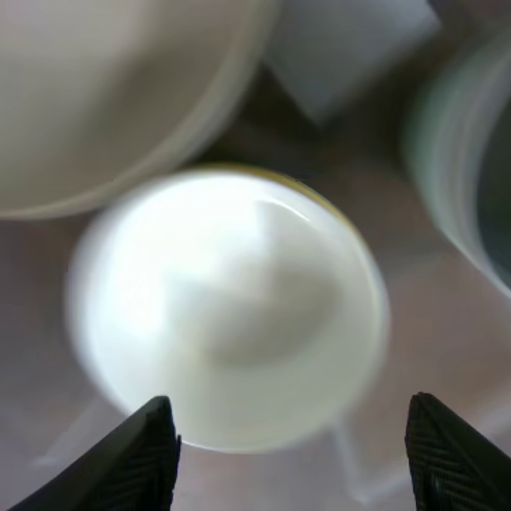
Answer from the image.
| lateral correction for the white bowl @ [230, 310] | Left |
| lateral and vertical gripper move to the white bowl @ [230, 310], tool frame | Left 3 centimetres; down 5 centimetres |
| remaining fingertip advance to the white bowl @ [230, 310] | 11 centimetres |
